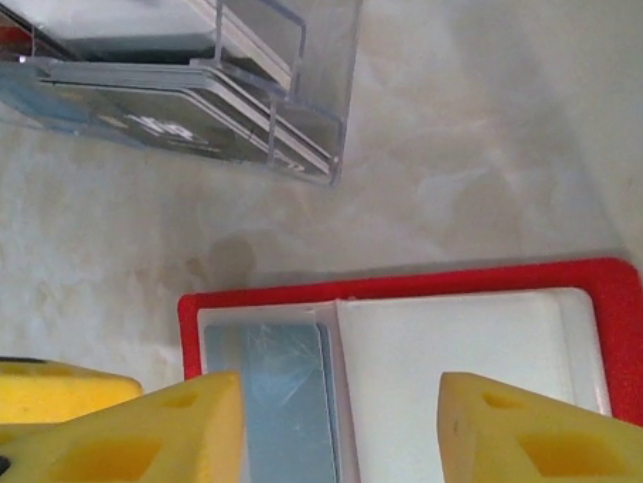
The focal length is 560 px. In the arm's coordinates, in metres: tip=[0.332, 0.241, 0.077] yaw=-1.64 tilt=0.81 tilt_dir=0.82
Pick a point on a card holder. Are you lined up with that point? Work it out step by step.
Card holder: at (615, 327)
Where the gripper would land if lowered straight down: (489, 335)
Offset right in the image ≈ 0.028 m
Offset up in the image ≈ 0.004 m
Image right, in the arm's axes = (cos(yaw), sin(yaw)) = (cos(-1.64), sin(-1.64)) = (-0.069, -0.998)
Image up, in the arm's axes = (-sin(yaw), cos(yaw)) = (0.998, -0.069)
Move = offset right × image right + offset up × image up = 0.028 × (-0.069, -0.998) + 0.004 × (0.998, -0.069) = (0.002, -0.028) m
Goal = tip + move = (0.332, 0.241) + (0.002, -0.028) = (0.334, 0.213) m
Length of the move = √(0.002² + (-0.028)²) = 0.028 m
Lined up (within 0.02 m)? 0.028 ≥ 0.02, so no
